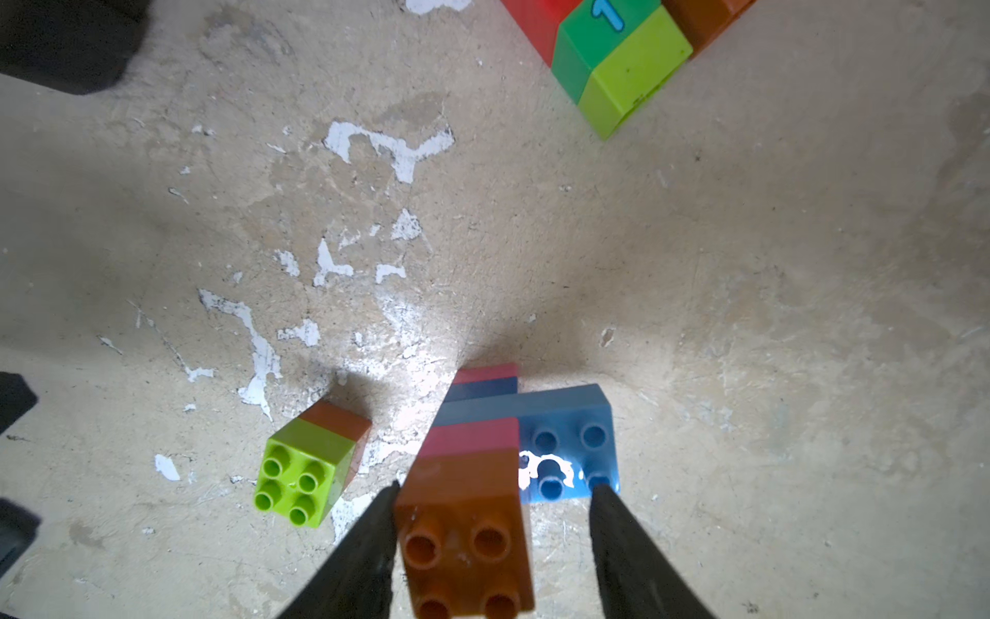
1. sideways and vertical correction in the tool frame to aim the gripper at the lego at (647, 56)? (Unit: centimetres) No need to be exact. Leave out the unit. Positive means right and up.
(5, 11)
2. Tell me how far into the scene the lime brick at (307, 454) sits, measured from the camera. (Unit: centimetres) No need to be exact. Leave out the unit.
15
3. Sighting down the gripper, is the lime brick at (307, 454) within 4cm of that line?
No.
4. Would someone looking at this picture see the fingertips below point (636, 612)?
No.
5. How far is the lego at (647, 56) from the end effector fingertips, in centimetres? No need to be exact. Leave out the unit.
15
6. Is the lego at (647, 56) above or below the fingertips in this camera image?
Above.
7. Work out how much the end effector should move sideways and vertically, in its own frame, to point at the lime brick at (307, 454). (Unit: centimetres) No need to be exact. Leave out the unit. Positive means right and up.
(-8, -3)
